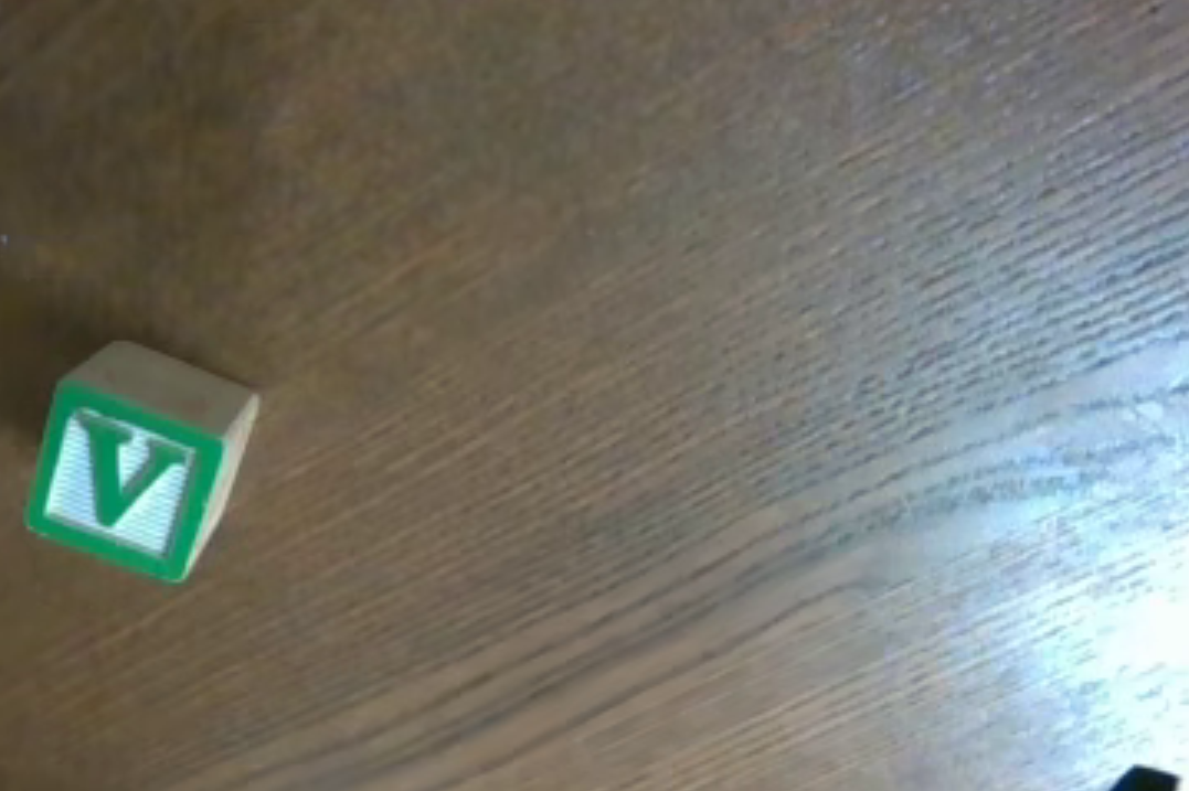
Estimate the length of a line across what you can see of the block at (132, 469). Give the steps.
Physical span ≈ 3.8 cm
Edge pixels: (102, 554), (172, 362)
Span in the image = √((172 - 102)² + (554 - 362)²) = 204 px
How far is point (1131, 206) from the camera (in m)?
0.190
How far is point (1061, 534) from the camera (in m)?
0.214
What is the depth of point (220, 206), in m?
0.196
